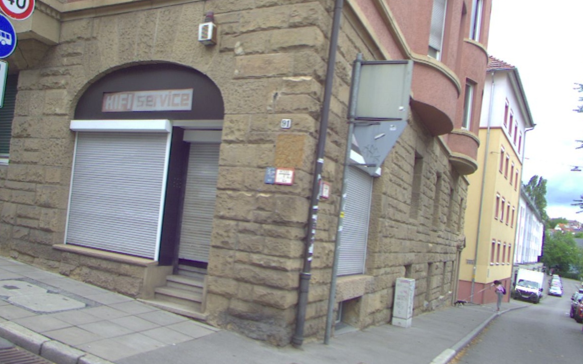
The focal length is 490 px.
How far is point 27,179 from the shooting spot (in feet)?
27.2

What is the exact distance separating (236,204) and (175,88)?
83.2 inches

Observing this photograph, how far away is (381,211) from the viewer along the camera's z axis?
10286mm

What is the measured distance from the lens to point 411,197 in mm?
12861

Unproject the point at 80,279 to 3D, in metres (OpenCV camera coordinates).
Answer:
(-3.44, 1.53, 7.57)

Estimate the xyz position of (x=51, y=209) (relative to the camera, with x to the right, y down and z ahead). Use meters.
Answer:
(-4.14, 0.44, 8.02)

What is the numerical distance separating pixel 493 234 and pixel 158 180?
30018mm

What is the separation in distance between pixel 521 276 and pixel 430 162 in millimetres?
45103

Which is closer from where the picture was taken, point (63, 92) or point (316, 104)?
point (316, 104)

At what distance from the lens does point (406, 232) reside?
493 inches

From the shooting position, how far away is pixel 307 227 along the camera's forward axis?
646 centimetres

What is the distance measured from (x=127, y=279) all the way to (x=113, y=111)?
2.69m

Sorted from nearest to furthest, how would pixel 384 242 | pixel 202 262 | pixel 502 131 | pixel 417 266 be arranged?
pixel 202 262
pixel 384 242
pixel 417 266
pixel 502 131

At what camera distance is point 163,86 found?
296 inches

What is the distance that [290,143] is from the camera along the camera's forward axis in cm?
644

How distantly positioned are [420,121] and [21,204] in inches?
385

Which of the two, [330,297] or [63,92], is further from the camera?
[63,92]

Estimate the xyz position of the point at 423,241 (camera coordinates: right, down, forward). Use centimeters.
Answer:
(384, 172, 1524)

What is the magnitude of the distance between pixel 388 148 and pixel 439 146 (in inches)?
389

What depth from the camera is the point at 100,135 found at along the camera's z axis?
804 cm

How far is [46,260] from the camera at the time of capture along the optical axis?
796 centimetres

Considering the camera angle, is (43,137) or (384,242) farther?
(384,242)

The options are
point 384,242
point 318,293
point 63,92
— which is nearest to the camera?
point 318,293
